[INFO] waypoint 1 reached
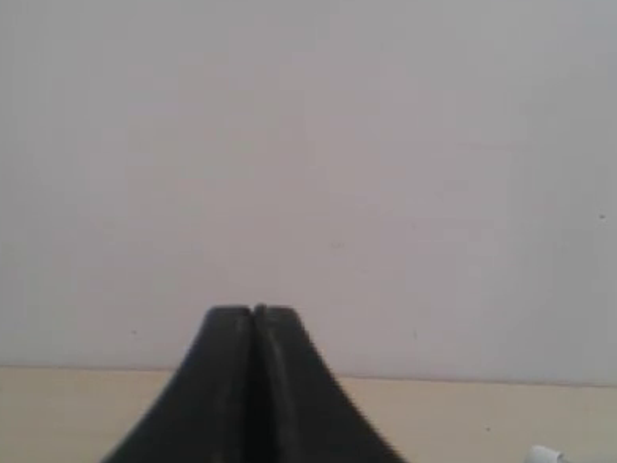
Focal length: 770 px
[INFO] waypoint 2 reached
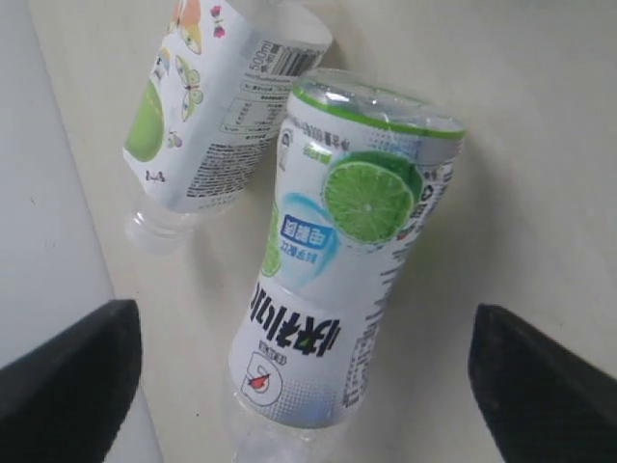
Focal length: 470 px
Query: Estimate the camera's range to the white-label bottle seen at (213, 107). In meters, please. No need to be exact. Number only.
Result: 0.21
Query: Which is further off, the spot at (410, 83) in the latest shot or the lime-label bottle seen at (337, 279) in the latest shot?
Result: spot at (410, 83) in the latest shot
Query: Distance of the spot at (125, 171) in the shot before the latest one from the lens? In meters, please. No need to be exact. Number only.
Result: 0.65
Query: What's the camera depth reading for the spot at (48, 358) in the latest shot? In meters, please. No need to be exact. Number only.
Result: 0.09
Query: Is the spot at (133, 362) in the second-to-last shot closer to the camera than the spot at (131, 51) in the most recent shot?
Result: no
